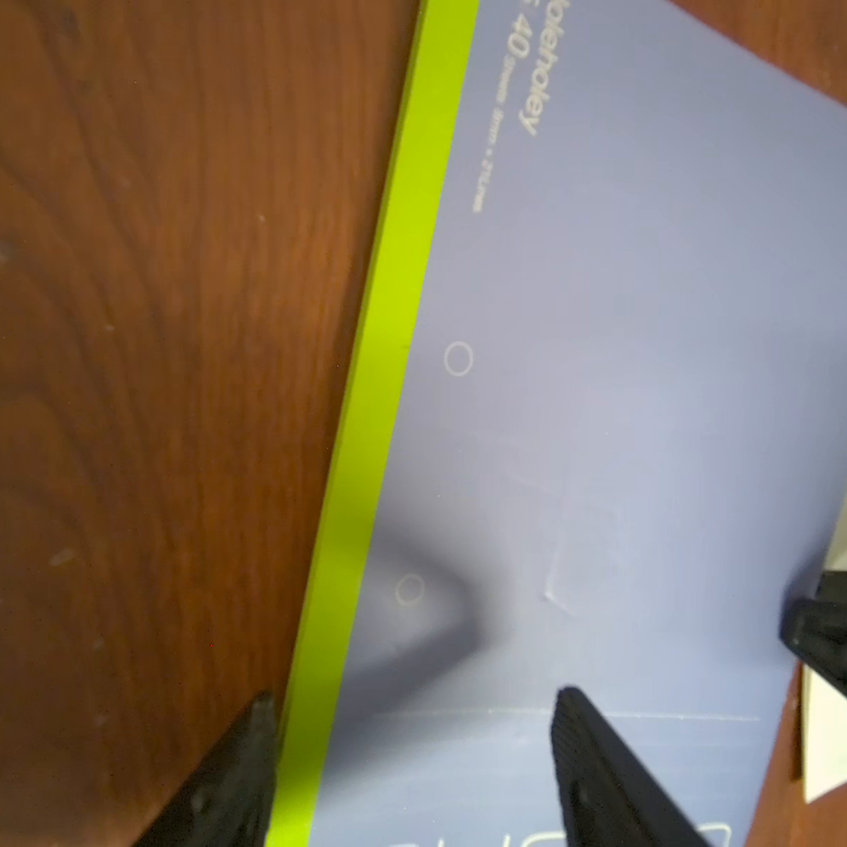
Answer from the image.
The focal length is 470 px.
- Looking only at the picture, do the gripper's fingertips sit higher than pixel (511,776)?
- Yep.
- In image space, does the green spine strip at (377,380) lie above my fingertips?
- Yep.
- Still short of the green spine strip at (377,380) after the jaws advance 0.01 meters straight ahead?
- Yep.
